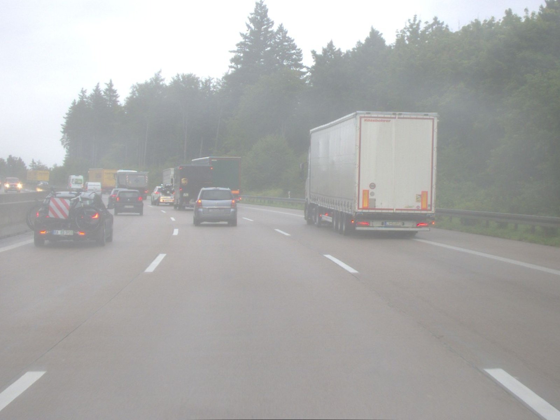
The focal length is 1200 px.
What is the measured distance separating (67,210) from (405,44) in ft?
41.8

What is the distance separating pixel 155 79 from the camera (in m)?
28.7

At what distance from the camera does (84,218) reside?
93.9 ft

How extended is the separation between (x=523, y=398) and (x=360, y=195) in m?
27.7

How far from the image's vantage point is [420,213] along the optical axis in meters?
36.6

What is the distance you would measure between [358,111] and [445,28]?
359cm

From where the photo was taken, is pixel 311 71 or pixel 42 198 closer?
pixel 42 198

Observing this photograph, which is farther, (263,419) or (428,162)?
(428,162)

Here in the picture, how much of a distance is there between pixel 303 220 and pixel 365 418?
93.3ft

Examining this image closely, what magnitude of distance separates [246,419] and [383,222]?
28.7 m

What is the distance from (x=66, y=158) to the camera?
1123 inches

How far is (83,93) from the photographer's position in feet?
93.3

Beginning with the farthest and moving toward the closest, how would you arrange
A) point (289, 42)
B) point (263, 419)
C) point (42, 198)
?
point (289, 42) > point (42, 198) > point (263, 419)

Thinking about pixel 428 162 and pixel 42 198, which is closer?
pixel 42 198

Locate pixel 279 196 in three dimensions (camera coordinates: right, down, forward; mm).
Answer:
(-11, -403, 36605)

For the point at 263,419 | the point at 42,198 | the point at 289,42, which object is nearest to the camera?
the point at 263,419

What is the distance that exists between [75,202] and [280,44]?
409 inches

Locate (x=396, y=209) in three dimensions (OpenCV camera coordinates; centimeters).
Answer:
(356, -3, 3659)

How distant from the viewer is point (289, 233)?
36.6 meters

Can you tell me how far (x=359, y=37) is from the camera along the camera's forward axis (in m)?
36.4

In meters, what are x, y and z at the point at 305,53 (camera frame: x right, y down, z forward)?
(0.77, -4.71, 36.39)

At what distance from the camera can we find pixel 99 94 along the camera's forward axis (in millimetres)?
28518

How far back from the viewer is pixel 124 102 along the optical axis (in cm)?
2854
